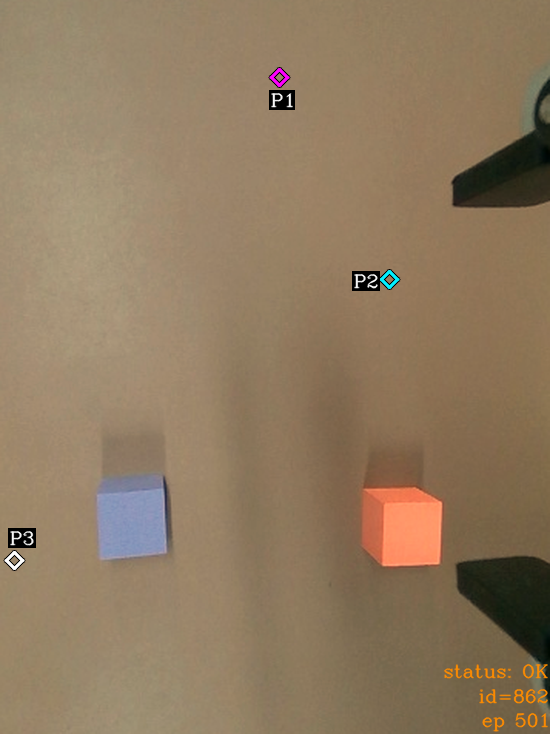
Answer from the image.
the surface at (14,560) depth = 563 millimeters
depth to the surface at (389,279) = 631 millimeters
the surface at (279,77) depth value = 594 millimeters
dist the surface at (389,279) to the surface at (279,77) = 235 millimeters
